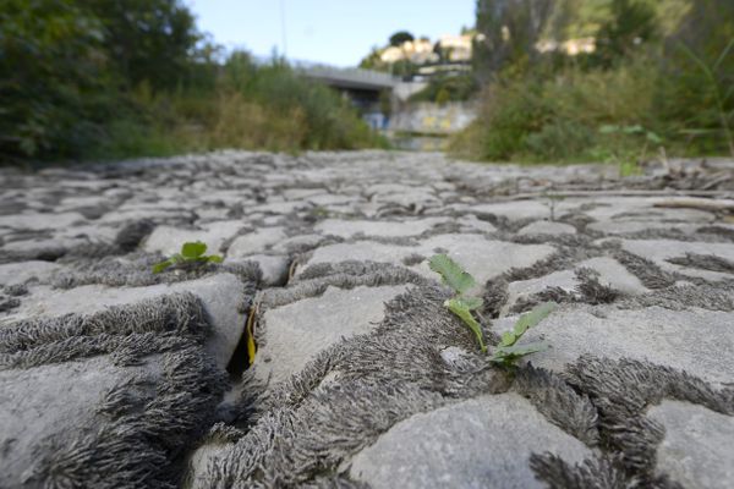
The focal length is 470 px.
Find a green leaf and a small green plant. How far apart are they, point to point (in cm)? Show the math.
Green leaf: pixel (516, 352), depth ≈ 27.8 cm
Small green plant: pixel (474, 303), depth ≈ 34.7 cm
Gap in the image plane ≈ 2.3 cm
Depth gap = 34.7 - 27.8 = 6.9 cm
Distance = sqrt(gap in the image plane^2 + depth gap^2) = sqrt(2.3^2 + 6.9^2) = 7.3 cm
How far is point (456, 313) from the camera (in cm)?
34.7
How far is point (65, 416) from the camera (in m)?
0.266
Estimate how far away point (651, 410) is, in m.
0.256
